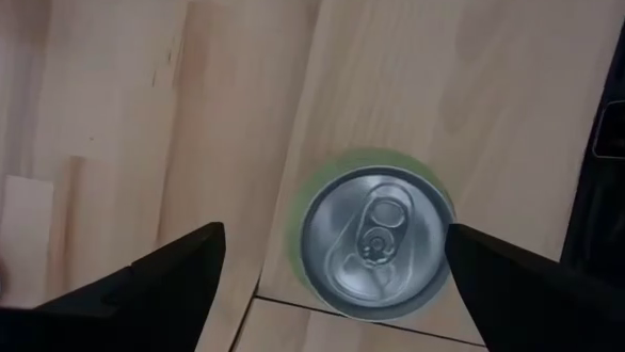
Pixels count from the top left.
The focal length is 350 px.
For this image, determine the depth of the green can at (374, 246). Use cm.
11.6 centimetres
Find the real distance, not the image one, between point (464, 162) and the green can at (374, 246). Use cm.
15.3 centimetres
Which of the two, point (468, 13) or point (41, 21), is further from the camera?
Point (41, 21)
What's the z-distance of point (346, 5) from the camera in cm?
23.1 centimetres
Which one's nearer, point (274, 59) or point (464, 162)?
Point (464, 162)
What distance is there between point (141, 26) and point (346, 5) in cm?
16.6 centimetres
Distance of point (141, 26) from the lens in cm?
27.5 centimetres
